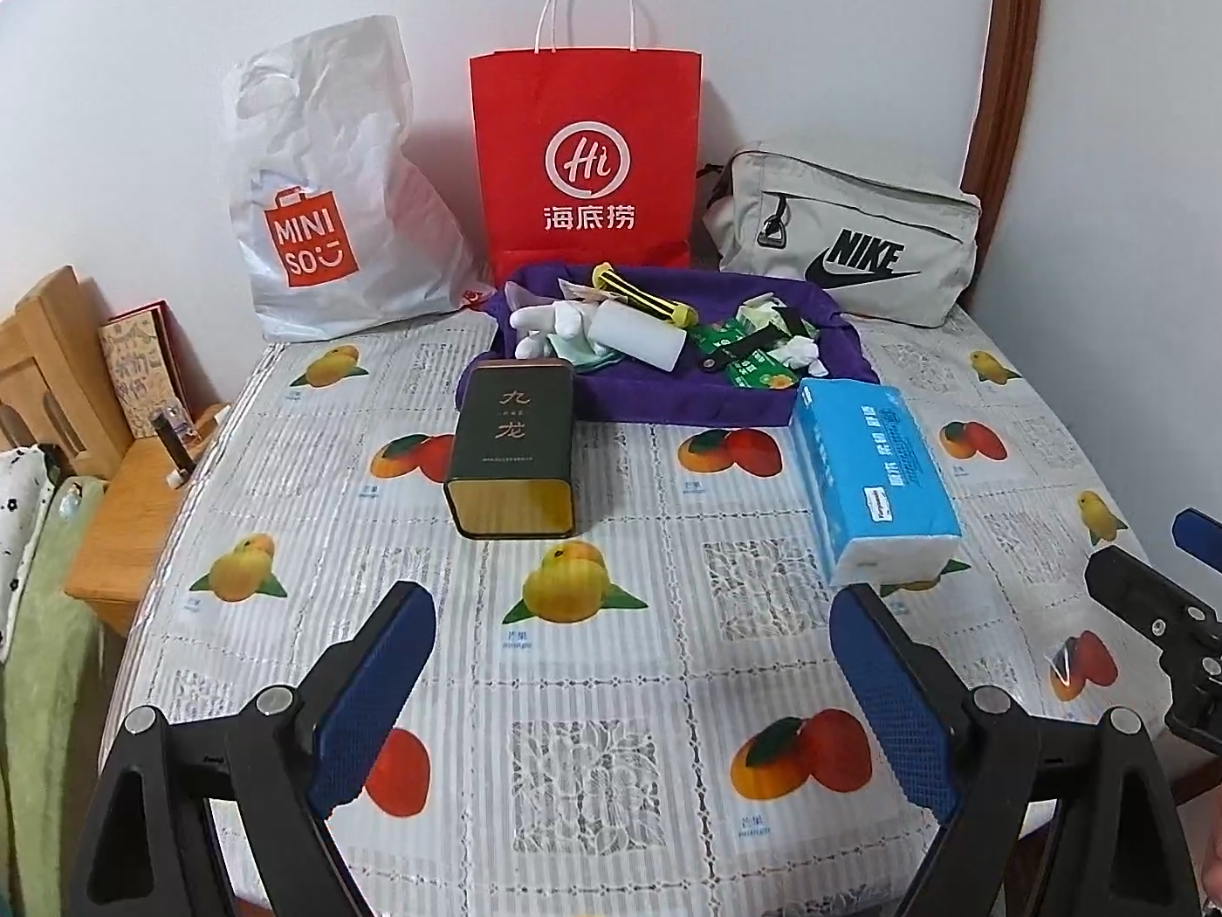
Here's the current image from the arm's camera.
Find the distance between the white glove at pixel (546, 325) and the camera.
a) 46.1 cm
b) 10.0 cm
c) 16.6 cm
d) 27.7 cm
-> a)
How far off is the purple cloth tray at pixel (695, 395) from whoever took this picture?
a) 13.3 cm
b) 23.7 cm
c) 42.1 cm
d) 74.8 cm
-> c)
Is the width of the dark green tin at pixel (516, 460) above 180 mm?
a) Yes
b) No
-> b)
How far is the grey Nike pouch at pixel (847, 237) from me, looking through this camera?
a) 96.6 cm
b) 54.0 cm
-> b)
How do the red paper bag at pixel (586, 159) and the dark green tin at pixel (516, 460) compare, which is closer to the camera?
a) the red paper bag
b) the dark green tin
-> b)
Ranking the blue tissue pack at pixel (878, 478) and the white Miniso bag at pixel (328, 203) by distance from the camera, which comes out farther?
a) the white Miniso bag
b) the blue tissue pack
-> a)
